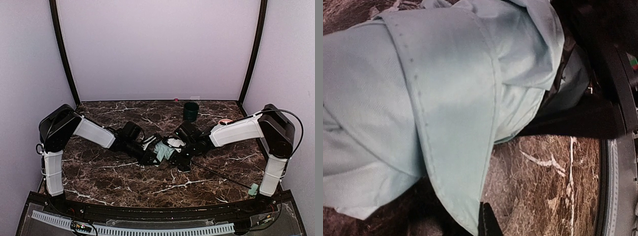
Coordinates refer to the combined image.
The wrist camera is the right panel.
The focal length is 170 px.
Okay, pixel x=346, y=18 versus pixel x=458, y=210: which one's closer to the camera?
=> pixel x=458, y=210
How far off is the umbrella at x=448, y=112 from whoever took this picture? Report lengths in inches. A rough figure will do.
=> 2
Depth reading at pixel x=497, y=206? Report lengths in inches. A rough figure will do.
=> 4
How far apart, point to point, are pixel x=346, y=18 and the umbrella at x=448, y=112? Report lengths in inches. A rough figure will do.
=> 4
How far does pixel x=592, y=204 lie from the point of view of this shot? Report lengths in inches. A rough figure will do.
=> 7
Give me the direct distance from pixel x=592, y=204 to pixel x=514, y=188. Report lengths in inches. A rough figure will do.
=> 6
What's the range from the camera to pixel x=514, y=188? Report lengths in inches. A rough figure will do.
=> 5
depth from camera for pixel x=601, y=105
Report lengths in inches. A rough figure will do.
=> 3
